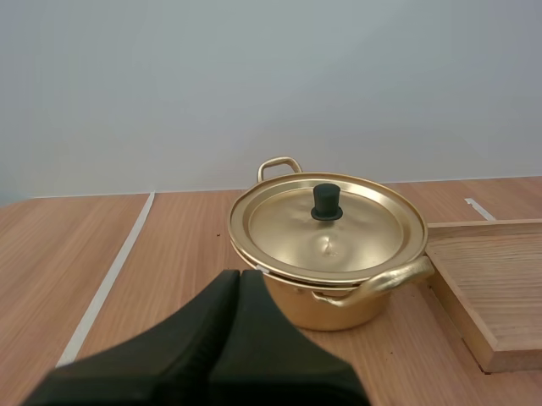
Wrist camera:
What is the depth value of the surface at (x=515, y=64)?
1) 19.9 centimetres
2) 42.9 centimetres
3) 92.4 centimetres
4) 199.0 centimetres

2

Give me the direct distance from the surface at (x=199, y=262) to the surface at (x=515, y=64).
1) 24.3 centimetres
2) 92.0 centimetres
3) 12.5 centimetres
4) 47.3 centimetres

4

How far off is the surface at (x=493, y=136) from the surface at (x=26, y=106)?
1) 15.1 centimetres
2) 31.2 centimetres
3) 64.4 centimetres
4) 7.3 centimetres

3

Give the depth of the surface at (x=459, y=197) relative to the camera.
1) 15.8 centimetres
2) 32.2 centimetres
3) 46.1 centimetres
4) 22.5 centimetres

3

Estimate the distance between the camera and the surface at (x=493, y=136).
1) 47.8 centimetres
2) 29.2 centimetres

1

Can you tell how far the surface at (x=26, y=106) is from the camera?
1) 22.2 centimetres
2) 6.2 centimetres
3) 11.7 centimetres
4) 42.0 centimetres

4

